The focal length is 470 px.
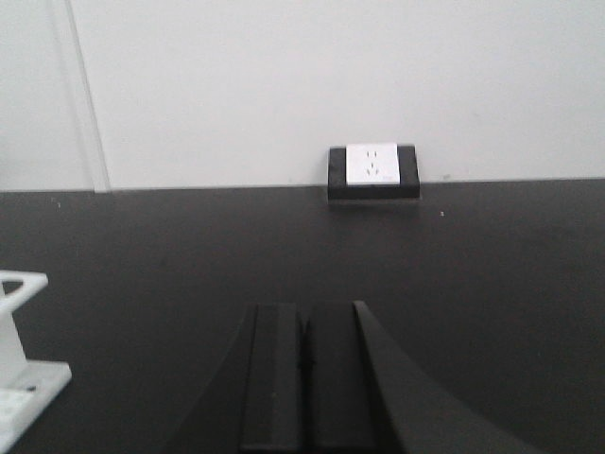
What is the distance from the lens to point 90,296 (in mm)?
503

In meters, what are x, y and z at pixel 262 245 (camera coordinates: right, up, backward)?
(-0.052, -0.043, -0.594)

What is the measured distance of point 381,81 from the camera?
2.524 ft

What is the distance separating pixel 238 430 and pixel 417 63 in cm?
75.8

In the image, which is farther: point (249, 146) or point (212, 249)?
point (249, 146)

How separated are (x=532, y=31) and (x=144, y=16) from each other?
615 mm

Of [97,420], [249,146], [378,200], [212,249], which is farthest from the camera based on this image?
[249,146]

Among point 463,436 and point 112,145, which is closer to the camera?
point 463,436

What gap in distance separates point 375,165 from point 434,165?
13.2 cm

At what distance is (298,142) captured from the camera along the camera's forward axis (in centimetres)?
82.4

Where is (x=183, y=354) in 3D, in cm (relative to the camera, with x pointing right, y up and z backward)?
(-10.2, -12.2, -40.2)

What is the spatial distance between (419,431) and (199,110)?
80.7cm

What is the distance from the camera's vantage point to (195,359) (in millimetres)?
393

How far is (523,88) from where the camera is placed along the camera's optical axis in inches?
29.54

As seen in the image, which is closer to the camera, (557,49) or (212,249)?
(212,249)

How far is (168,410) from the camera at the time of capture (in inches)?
13.50

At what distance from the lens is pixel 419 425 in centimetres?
6.9

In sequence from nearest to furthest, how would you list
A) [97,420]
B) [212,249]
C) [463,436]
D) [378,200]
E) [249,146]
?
1. [463,436]
2. [97,420]
3. [212,249]
4. [378,200]
5. [249,146]

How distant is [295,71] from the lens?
779mm

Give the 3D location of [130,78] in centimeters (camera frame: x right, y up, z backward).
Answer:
(-29.8, 23.2, -81.3)

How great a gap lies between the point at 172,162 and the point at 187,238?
28.5 cm

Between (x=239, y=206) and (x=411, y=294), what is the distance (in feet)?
1.100

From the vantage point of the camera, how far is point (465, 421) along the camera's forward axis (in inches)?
2.81
